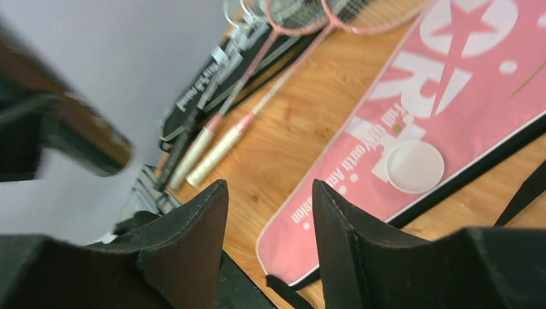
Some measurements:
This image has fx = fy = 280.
<question>Give me the side offset to the black strap at (533, 186), measured from the fingertips. A rough figure will do. Don't use digits.</question>
<answer>Right by two hundred seventy-seven millimetres.</answer>
<question>What direction, left or right, puts the gripper in line with the pink cover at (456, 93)?</question>
<answer>Right.</answer>
<question>Along the approach direction, how far is the black strap at (533, 186) past the fingertips? A rough figure will do. Don't use digits.</question>
<answer>Seventy-four millimetres.</answer>
